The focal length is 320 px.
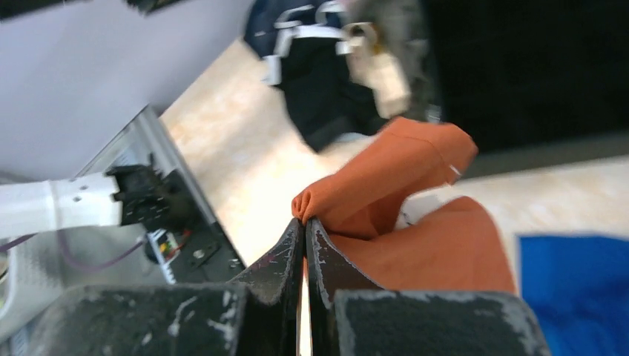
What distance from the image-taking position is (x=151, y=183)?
0.470 meters

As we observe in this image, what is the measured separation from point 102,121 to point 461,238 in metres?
0.750

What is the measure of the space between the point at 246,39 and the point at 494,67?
0.449 m

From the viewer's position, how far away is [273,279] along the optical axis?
79 millimetres

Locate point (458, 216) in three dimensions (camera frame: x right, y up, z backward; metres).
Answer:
(0.089, -0.023, -0.200)

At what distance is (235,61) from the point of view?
2.174 ft

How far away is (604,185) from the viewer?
0.363 meters

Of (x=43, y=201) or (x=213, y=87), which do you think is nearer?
(x=43, y=201)

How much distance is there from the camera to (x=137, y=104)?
2.309ft

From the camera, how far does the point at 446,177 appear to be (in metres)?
0.162

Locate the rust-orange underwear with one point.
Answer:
(400,178)

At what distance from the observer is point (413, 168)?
155mm

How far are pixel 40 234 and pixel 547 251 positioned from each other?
0.893m

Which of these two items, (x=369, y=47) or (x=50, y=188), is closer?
(x=50, y=188)

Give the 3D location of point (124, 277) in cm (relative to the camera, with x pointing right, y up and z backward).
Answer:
(-35.6, -18.1, -59.4)

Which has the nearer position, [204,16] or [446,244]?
[446,244]

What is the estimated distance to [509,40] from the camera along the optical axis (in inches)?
15.71

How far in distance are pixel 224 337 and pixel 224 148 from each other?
1.955ft
